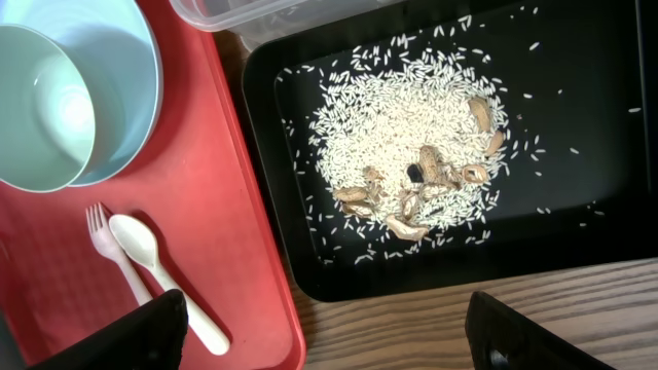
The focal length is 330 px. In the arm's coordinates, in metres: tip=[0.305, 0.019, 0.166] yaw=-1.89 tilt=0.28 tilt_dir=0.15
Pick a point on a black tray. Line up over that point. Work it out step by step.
Black tray: pixel (588, 61)
Spot straight below the gripper: (354, 190)
Error right in the picture: about 0.155 m
Error up in the picture: about 0.093 m
Picture right, in the arm's axes = (cos(yaw), sin(yaw)) = (cos(-1.89), sin(-1.89)) = (-0.314, -0.949)
Picture up, in the arm's axes = (-sin(yaw), cos(yaw)) = (0.949, -0.314)
Move = error right * picture right + error up * picture up = 0.155 * (-0.314, -0.949) + 0.093 * (0.949, -0.314) = (0.040, -0.176) m
New position = tip + move = (0.305, 0.019) + (0.040, -0.176) = (0.345, -0.157) m
Distance to move = sqrt(0.040^2 + (-0.176)^2) = 0.180 m
Lined up already (within 0.02 m)? 0.180 >= 0.02, so no
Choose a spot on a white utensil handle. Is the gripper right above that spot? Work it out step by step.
White utensil handle: pixel (204, 327)
Spot straight below the gripper: (354, 190)
Error right in the picture: about -0.134 m
Error up in the picture: about -0.131 m
Picture right, in the arm's axes = (cos(yaw), sin(yaw)) = (cos(-1.89), sin(-1.89)) = (-0.314, -0.949)
Picture up, in the arm's axes = (-sin(yaw), cos(yaw)) = (0.949, -0.314)
Move = error right * picture right + error up * picture up = -0.134 * (-0.314, -0.949) + (-0.131) * (0.949, -0.314) = (-0.082, 0.168) m
New position = tip + move = (0.305, 0.019) + (-0.082, 0.168) = (0.223, 0.187) m
Distance to move = sqrt((-0.082)^2 + 0.168^2) = 0.187 m
Lined up (within 0.02 m)? 0.187 >= 0.02, so no
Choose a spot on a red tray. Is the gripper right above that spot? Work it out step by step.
Red tray: pixel (186, 186)
Spot straight below the gripper: (354, 190)
Error right in the picture: about -0.145 m
Error up in the picture: about -0.002 m
Picture right, in the arm's axes = (cos(yaw), sin(yaw)) = (cos(-1.89), sin(-1.89)) = (-0.314, -0.949)
Picture up, in the arm's axes = (-sin(yaw), cos(yaw)) = (0.949, -0.314)
Move = error right * picture right + error up * picture up = -0.145 * (-0.314, -0.949) + (-0.002) * (0.949, -0.314) = (0.044, 0.138) m
New position = tip + move = (0.305, 0.019) + (0.044, 0.138) = (0.349, 0.157) m
Distance to move = sqrt(0.044^2 + 0.138^2) = 0.145 m
Lined up (within 0.02 m)? 0.145 >= 0.02, so no
